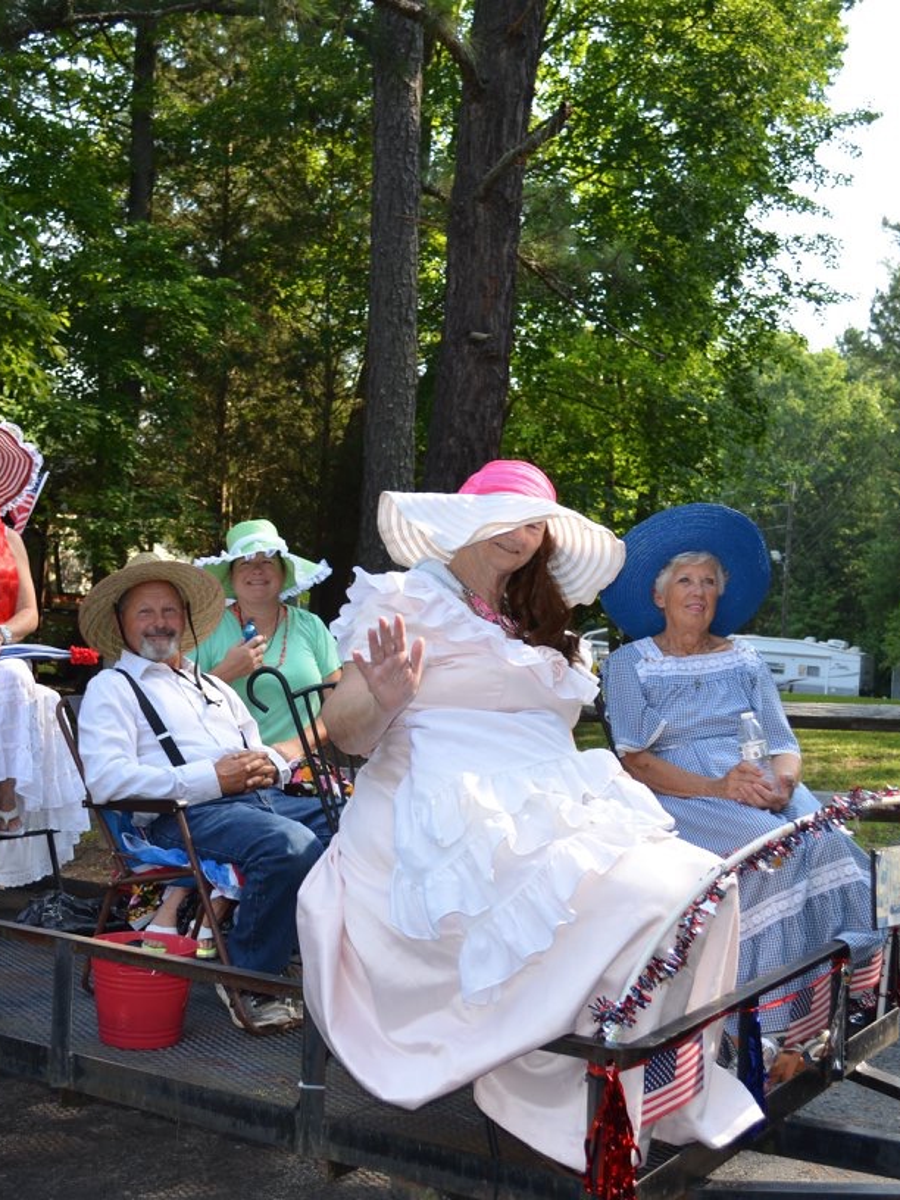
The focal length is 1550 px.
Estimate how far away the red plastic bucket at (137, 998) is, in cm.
377.1
